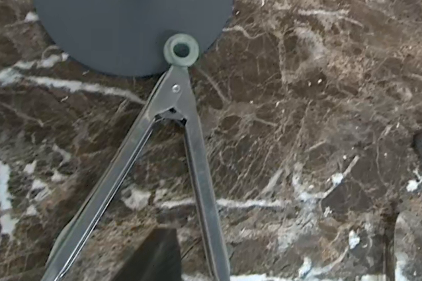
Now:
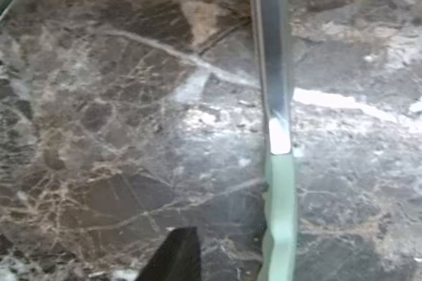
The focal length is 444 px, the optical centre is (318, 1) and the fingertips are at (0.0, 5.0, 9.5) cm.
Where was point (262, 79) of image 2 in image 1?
[212, 275]
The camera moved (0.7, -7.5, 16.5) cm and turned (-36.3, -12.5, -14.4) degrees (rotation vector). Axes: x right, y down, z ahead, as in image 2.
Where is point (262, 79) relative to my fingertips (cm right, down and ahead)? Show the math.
Match in image 1: (212, 275)
Lens distortion: small, but non-square pixels can throw off triangulation
Depth ≈ 13.6 cm
Right of the camera ≈ -1.7 cm
Down from the camera ≈ 2.2 cm
From the fingertips = (right, down, depth) - fingertips = (-1.7, 2.2, 13.6) - (0.0, 5.0, 9.5) = (-1.7, -2.8, 4.1) cm
Is that point where the fingertips would close? no
